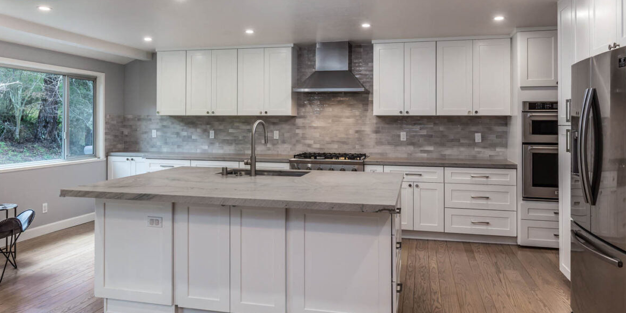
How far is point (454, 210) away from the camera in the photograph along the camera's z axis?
14.9 feet

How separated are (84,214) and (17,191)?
102cm

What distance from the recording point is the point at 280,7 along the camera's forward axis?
364 centimetres

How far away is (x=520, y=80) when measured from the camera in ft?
14.1

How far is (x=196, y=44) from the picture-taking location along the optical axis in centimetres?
523

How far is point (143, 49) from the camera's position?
5559 mm

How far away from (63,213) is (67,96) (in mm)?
1444

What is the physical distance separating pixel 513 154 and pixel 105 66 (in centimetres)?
525

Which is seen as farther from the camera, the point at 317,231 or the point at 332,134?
the point at 332,134

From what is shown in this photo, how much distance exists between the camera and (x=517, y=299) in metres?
3.01

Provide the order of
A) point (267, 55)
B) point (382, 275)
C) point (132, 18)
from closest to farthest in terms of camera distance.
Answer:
1. point (382, 275)
2. point (132, 18)
3. point (267, 55)

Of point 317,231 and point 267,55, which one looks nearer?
point 317,231

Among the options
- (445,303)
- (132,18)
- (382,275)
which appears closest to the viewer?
(382,275)

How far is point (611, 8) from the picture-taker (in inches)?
98.7

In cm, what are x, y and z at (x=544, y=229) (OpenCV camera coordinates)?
(236, 74, 429)

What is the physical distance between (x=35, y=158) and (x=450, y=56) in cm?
491

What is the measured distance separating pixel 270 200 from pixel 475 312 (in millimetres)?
1649

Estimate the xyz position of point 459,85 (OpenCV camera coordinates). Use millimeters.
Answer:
(1639, -797, 4721)

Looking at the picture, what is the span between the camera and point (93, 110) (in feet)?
18.5

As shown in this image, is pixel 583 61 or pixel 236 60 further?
pixel 236 60

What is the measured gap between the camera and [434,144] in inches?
201

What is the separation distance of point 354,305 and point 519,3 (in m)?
2.81

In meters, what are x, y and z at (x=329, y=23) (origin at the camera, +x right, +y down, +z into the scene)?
(0.16, -1.32, 4.17)
